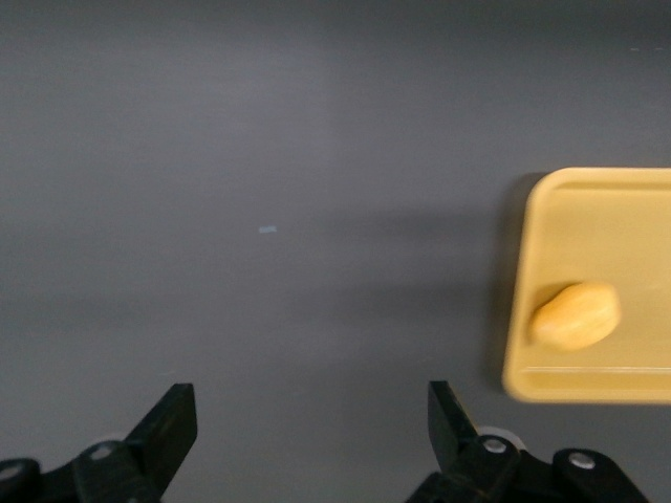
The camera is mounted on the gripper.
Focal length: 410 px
How far from the camera would you say the tray at pixel (x=598, y=220) is? [m] No need to be exact.
=> 0.43
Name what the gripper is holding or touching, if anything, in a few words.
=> Nothing at all.
Could you estimate how far the surface at (x=34, y=113) is from the camera? [m] No need to be exact.
=> 0.41
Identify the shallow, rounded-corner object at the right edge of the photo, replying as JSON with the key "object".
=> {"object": "tray"}
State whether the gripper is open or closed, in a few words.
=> The gripper is open.
distance the potato at pixel (x=576, y=315) and the surface at (x=386, y=474)
[m] No need to be exact.
=> 0.31
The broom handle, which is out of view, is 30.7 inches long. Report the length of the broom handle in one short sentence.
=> The broom handle is 30.7 inches long.
Report the depth value at the potato at pixel (x=576, y=315). [m] No need to be exact.
=> 0.42
